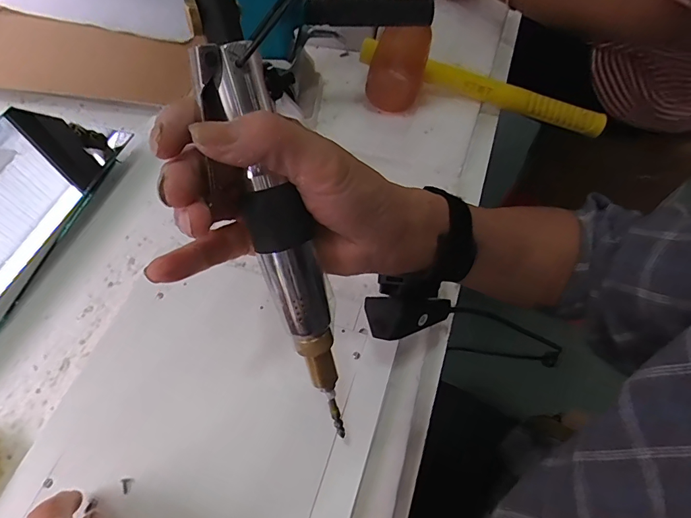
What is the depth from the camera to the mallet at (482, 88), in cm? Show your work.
Edges: (360, 48), (603, 128)
True size across the line of sight: about 31.7 cm
Size in pixels = sqrt((603 - 360)^2 + (128 - 48)^2) = 256 px
Focal length: about 420 px
Distance = focal length * true size / size in pixels = 420 * 31.7 / 256 = 52.0 cm
